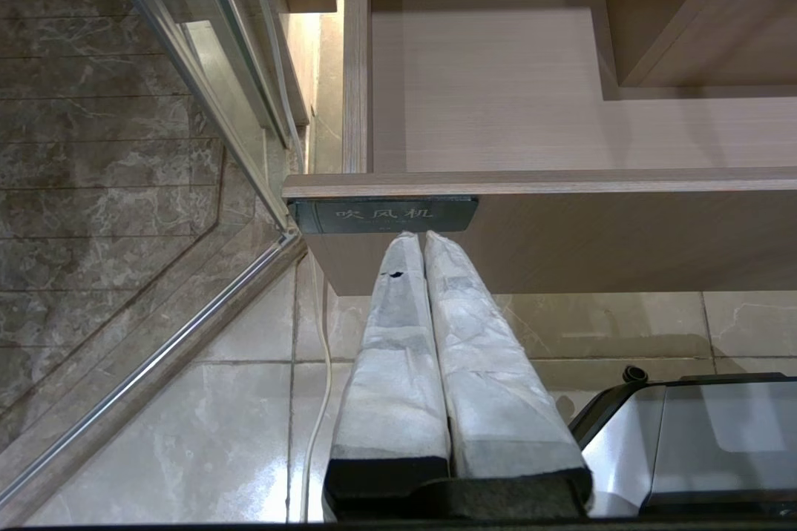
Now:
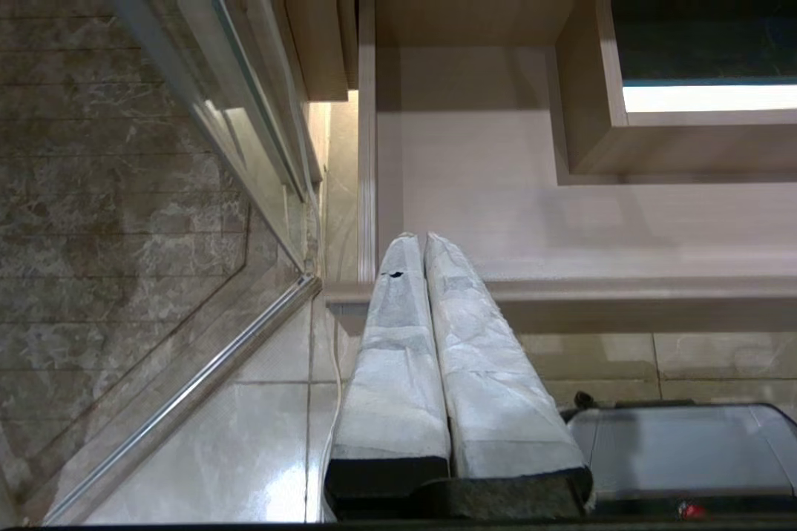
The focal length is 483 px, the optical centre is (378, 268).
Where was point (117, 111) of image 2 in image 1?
[71, 49]
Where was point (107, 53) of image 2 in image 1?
out of view
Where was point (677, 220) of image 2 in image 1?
[757, 144]
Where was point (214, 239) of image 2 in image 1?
[180, 194]
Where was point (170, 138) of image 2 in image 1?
[132, 79]
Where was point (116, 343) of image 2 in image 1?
[62, 316]
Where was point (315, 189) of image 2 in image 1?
[300, 133]
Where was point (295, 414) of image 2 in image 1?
[276, 400]
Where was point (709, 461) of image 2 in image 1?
out of view
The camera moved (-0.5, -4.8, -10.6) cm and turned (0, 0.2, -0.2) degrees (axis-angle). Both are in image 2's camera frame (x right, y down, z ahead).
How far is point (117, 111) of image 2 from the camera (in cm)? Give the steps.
Match in image 1: (71, 49)
Lens distortion: small
With the camera's turn undone = (71, 49) rotated by (0, -0.2, 0.2) degrees = (69, 47)
Shift in y = 47 - 111 = -64 px
Pixels from centre = 47 - 268 = -221 px
Depth = (focal length * move down - pixels from centre * move ahead) / shift = (483 * (-4.8) - (-221) * (-10.6)) / (-64) = (-2318.4 - 2342.6) / (-64) = -4661 / (-64) = 72.8 cm
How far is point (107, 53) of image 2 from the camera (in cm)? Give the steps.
Match in image 1: out of view, so can't triangulate
Depth by eye ≈ 74.6 cm
